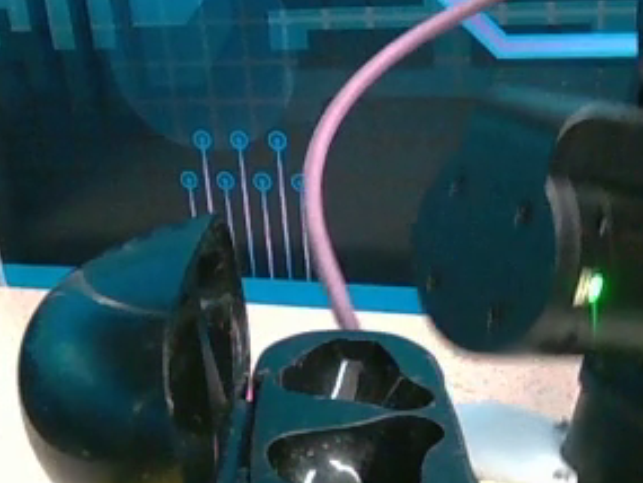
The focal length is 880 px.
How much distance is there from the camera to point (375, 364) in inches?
3.79

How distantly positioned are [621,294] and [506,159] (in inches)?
1.72

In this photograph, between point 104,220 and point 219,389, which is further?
point 104,220

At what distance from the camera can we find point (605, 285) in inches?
8.32

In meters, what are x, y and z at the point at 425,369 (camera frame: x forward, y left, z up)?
(0.091, -0.011, -0.013)

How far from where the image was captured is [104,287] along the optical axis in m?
0.071

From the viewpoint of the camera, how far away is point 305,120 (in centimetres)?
76.7

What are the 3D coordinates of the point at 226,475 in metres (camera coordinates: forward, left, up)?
(0.074, 0.008, -0.019)

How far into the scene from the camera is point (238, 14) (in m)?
0.748

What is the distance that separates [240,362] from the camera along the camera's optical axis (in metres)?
0.090

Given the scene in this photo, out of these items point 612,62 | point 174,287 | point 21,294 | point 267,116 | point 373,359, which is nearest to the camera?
point 174,287

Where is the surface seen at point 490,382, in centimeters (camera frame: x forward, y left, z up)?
(62.3, -12.0, -10.0)

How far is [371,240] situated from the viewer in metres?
0.791

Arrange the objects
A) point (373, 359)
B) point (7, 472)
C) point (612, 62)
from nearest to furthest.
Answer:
point (373, 359) → point (7, 472) → point (612, 62)

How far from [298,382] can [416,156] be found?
0.668m

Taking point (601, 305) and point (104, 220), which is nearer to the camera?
point (601, 305)

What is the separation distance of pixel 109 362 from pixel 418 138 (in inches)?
27.15

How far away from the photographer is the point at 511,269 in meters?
0.215

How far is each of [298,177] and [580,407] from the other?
0.526 metres

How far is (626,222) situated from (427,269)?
0.056m

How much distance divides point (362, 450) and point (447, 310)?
0.159m

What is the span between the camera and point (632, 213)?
0.219 m

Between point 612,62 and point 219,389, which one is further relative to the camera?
point 612,62
